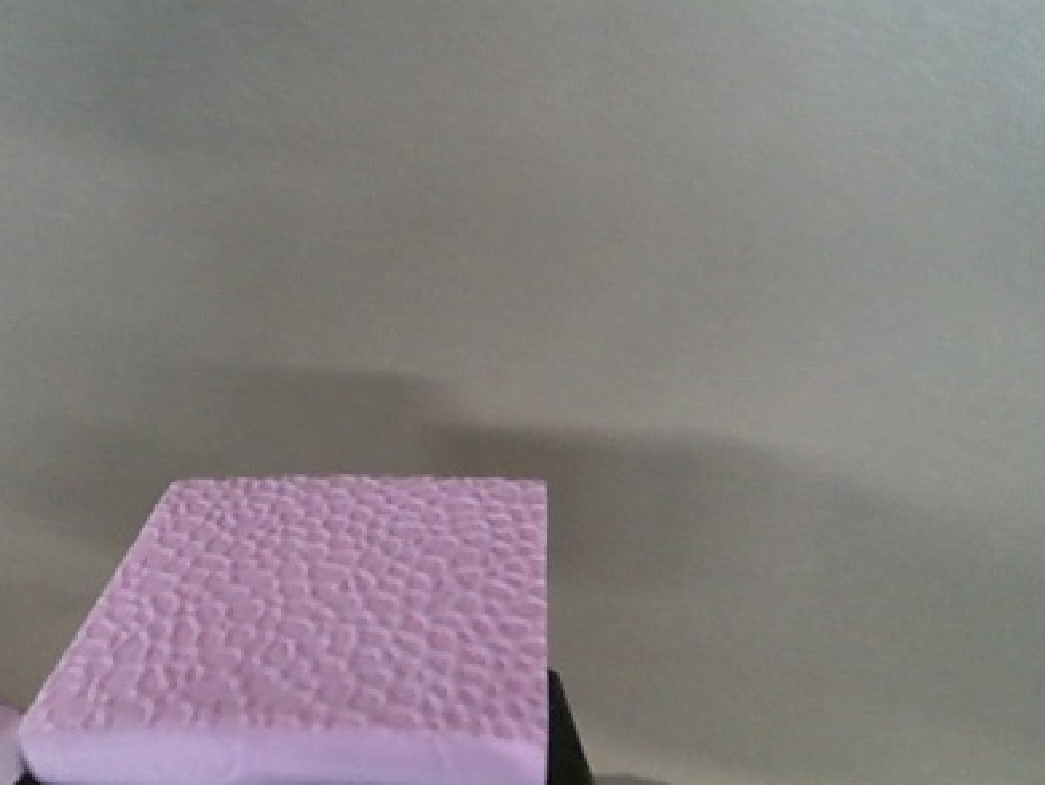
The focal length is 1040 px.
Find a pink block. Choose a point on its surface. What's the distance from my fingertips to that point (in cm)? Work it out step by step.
Where the fingertips would meet: at (332, 714), depth ≈ 16.4 cm
Pink block: at (290, 722), depth ≈ 11.4 cm
Ahead = object depth − fingertip depth = 11.4 − 16.4 = -5.0 cm
Right of the fingertips ≈ -0.1 cm
Down from the fingertips ≈ -1.7 cm
Distance = √(ahead² + right² + down²) = √((-5.0)² + (-0.1)² + (-1.7)²) = 5.3 cm
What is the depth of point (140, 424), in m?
0.24
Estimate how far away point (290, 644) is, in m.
0.13
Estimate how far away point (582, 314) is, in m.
0.20
